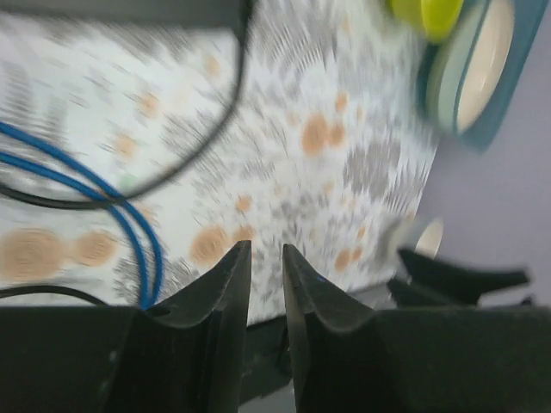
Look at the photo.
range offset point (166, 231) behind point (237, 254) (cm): 16.4
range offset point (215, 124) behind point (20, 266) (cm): 6.9
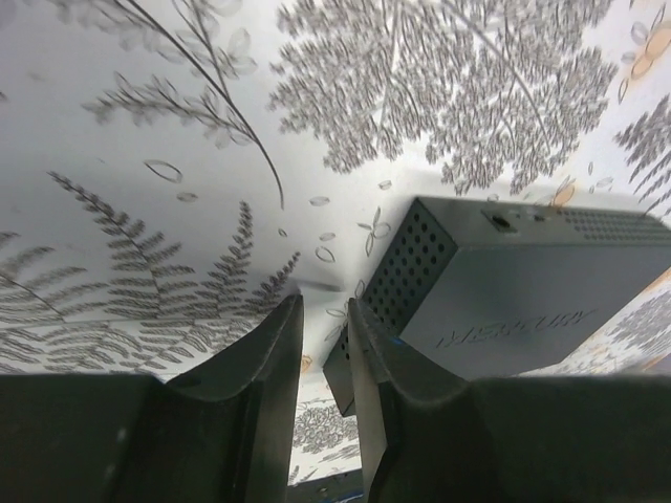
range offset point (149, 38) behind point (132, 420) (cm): 4.5
